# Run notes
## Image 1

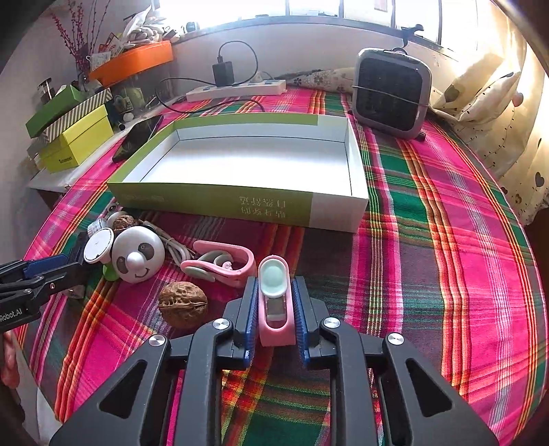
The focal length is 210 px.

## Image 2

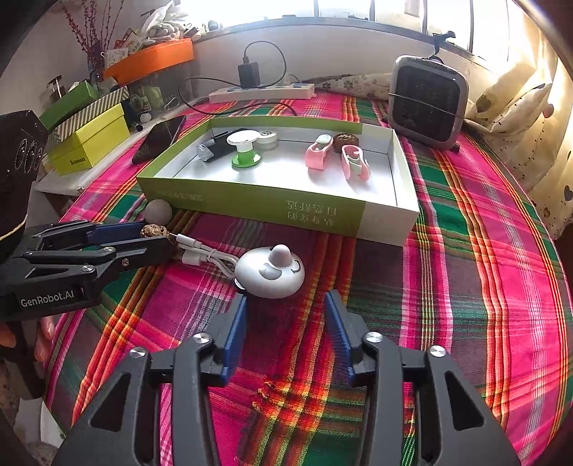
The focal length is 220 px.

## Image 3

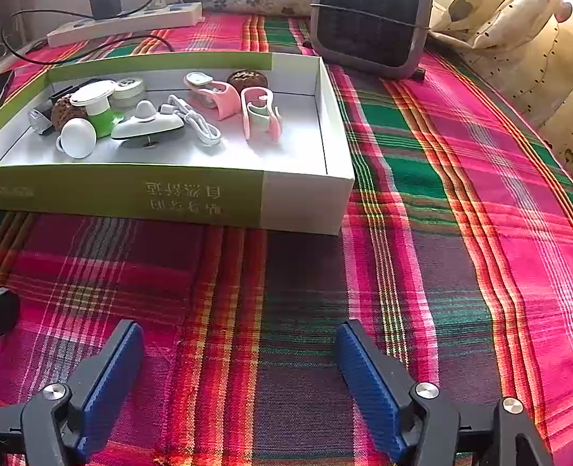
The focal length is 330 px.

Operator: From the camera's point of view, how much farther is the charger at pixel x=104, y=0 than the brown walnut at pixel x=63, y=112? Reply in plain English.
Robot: Approximately 6.8 in.
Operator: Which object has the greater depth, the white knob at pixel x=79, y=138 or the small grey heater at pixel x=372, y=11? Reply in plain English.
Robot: The farther one is the small grey heater.
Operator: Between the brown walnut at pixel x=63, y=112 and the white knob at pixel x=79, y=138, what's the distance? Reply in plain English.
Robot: Close to 1.6 in.
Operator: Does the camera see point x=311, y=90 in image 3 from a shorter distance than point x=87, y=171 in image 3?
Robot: no
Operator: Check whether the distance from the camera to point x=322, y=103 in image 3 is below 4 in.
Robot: no
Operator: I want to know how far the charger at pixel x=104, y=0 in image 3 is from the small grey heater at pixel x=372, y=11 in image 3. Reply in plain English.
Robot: They're about 15.7 in apart.
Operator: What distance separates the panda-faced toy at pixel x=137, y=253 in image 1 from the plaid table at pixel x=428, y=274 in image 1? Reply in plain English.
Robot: 8.4 in
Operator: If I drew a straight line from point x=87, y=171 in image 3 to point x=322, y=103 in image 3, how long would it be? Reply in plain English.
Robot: Somewhere around 6.1 in.
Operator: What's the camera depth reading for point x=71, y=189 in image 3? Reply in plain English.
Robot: Approximately 5.2 in.
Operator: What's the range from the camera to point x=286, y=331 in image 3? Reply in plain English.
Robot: Approximately 4.9 in.
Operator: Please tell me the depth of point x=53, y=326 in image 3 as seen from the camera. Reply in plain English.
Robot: The depth is 4.3 in.
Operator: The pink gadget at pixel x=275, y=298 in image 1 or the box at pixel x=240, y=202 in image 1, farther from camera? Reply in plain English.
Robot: The box is farther.
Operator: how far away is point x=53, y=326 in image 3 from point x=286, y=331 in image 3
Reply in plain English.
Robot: Roughly 4.0 in.
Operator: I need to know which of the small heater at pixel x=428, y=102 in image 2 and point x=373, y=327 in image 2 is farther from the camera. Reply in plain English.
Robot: The farther one is the small heater at pixel x=428, y=102 in image 2.
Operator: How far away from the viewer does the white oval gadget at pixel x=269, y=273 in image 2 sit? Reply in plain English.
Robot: Close to 4.6 in.
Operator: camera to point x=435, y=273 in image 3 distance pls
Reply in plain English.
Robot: Close to 5.9 in.
